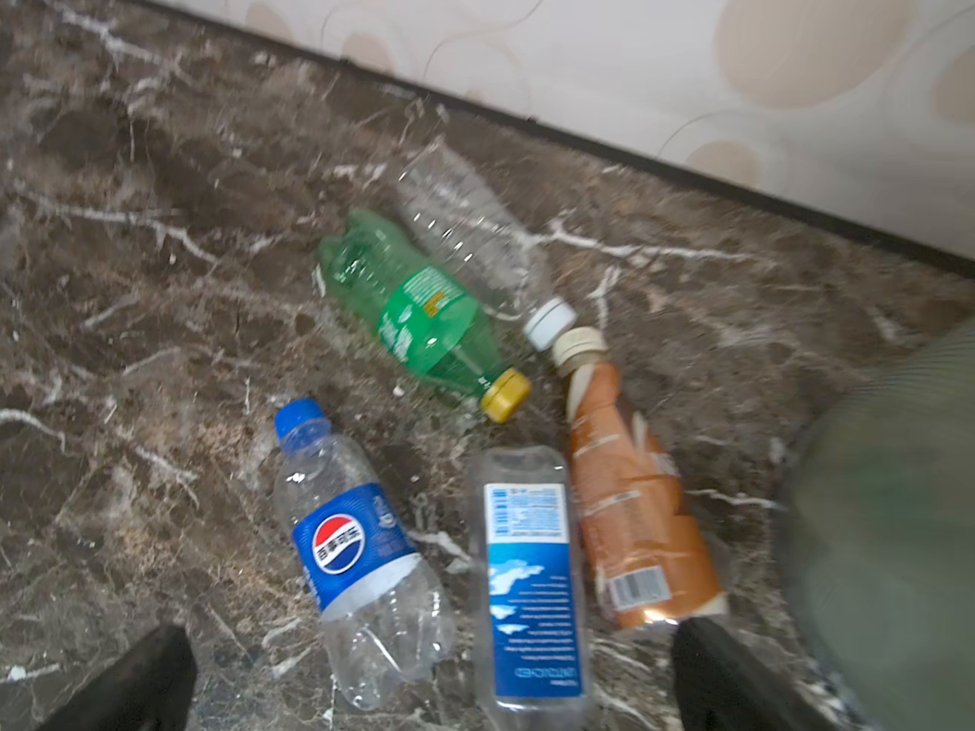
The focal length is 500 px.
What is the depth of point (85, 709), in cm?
7.3
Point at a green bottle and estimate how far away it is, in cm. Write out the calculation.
Pixel: (415, 307)
Opposite edges: (343, 236), (516, 409)
Size in pixels = √((516 − 343)² + (409 − 236)²) = 245 px
Real size ≈ 14.8 cm
Distance from the camera = focal length × real size / size in pixels = 500 × 14.8 / 245 = 30.2 cm
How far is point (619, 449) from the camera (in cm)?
26.6
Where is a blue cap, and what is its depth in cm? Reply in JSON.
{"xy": [302, 412], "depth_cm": 30.0}
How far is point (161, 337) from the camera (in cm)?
36.1
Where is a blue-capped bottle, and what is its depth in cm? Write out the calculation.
Pixel: (386, 610)
Opposite edges: (311, 400), (405, 681)
Size in pixels = √((405 − 311)² + (681 − 400)²) = 296 px
Real size ≈ 15.2 cm
Distance from the camera = focal length × real size / size in pixels = 500 × 15.2 / 296 = 25.7 cm
